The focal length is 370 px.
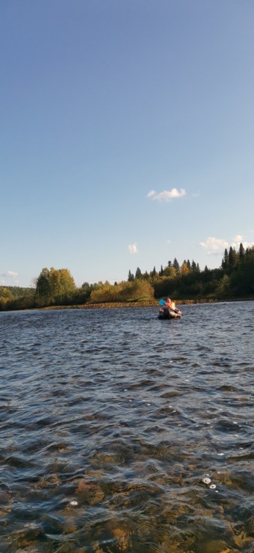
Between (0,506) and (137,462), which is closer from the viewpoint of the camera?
(0,506)

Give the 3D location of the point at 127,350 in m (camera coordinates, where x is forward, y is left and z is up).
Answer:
(23.78, -0.02, -4.70)

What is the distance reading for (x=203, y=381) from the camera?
45.9ft

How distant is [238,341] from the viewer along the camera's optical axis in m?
24.4

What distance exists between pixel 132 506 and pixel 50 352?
18.9 meters

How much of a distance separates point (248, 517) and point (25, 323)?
57.0 metres

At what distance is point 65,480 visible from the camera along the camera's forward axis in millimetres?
7145

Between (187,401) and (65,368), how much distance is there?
27.8ft

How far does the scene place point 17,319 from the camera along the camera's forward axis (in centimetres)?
7556

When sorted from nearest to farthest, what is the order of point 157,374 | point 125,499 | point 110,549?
point 110,549, point 125,499, point 157,374

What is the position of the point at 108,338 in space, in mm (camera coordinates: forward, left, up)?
(31797, 1564, -5284)

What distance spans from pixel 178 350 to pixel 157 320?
28.7 m

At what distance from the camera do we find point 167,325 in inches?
1649

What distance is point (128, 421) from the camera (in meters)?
10.2

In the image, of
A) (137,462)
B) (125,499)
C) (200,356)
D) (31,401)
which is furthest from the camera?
(200,356)

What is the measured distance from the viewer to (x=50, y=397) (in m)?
13.0

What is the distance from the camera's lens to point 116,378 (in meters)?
15.3

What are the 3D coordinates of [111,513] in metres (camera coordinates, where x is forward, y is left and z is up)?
(5.96, 0.25, -3.80)

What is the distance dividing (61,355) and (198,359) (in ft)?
28.8

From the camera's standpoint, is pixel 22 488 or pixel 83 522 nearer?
pixel 83 522

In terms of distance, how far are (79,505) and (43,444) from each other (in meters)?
2.92

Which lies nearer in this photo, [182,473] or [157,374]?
[182,473]

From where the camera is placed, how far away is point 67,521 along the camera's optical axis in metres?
5.81
